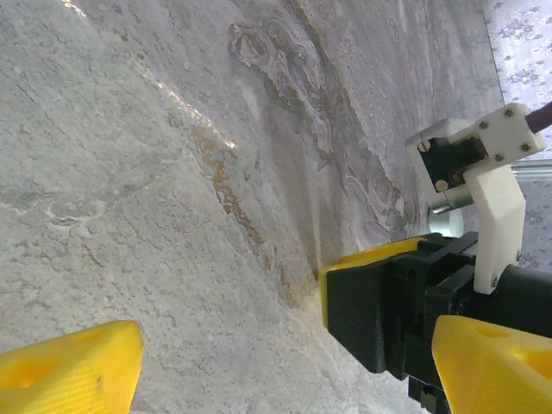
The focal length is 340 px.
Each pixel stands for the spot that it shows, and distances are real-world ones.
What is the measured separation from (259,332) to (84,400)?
12.8cm

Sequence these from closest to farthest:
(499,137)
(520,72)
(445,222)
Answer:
(499,137), (445,222), (520,72)

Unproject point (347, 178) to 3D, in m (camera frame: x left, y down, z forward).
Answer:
(-0.050, -0.022, 0.252)

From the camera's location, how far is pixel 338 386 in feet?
0.830

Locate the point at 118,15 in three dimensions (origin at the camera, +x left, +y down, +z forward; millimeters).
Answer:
(62, -74, 128)

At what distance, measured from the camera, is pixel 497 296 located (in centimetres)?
14.1

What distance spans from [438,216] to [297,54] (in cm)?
25.3

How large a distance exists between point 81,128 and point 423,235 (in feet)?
0.621

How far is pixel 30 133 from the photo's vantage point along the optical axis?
0.358ft

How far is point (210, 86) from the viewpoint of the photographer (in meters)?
0.160

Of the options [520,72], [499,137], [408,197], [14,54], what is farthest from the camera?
[520,72]

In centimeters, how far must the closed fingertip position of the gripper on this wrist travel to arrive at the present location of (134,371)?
4.1

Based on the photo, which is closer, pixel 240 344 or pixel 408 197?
pixel 240 344

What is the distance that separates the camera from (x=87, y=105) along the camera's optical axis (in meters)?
0.121

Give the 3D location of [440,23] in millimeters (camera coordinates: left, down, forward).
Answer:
(-189, -216, 394)

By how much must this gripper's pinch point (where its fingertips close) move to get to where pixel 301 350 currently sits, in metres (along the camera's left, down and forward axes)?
(-0.012, 0.058, 0.125)

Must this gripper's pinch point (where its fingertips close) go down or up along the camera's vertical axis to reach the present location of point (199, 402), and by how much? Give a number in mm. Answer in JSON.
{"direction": "down", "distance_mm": 58}

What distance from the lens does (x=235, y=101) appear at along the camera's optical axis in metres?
0.172

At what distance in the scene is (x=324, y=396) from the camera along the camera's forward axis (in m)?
0.240

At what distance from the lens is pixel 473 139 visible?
143 mm

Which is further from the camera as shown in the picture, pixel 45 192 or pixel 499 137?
pixel 499 137

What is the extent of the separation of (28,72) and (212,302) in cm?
11.7

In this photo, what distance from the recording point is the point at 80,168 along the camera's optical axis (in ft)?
0.395

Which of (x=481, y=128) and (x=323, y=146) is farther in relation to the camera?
(x=323, y=146)

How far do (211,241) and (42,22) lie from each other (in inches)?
4.10

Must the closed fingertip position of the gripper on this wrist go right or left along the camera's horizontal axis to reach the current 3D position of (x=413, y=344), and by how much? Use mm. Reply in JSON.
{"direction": "right", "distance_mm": 56}

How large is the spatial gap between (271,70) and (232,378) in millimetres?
168
